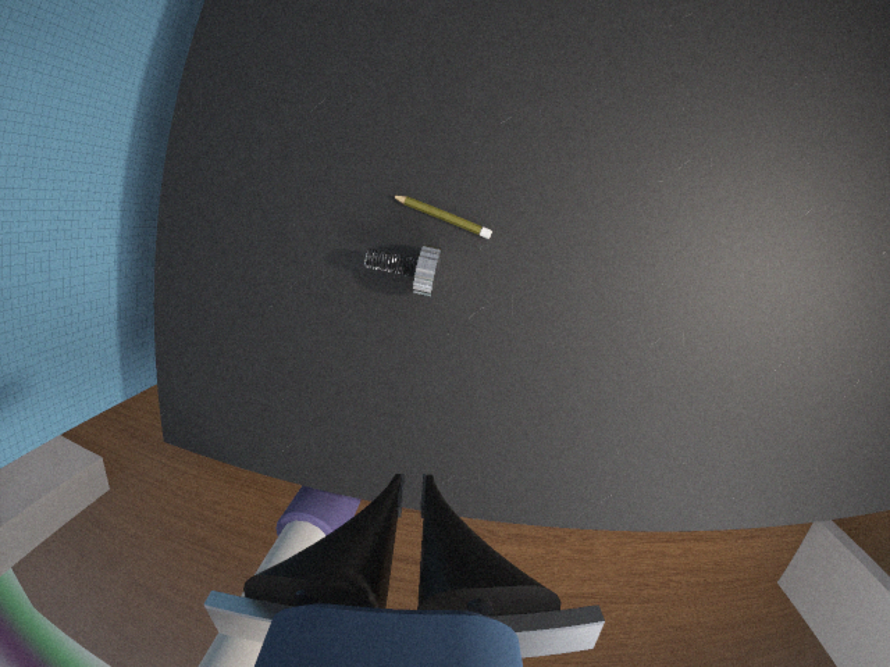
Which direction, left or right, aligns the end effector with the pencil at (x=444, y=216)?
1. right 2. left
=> 1
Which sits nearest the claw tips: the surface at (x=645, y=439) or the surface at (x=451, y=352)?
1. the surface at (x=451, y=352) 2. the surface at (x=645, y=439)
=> 1
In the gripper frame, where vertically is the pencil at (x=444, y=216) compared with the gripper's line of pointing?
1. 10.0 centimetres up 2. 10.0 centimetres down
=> 1
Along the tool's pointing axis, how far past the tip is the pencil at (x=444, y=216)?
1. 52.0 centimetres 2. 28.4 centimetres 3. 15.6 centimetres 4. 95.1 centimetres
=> 2
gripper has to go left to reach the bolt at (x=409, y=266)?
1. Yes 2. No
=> 1
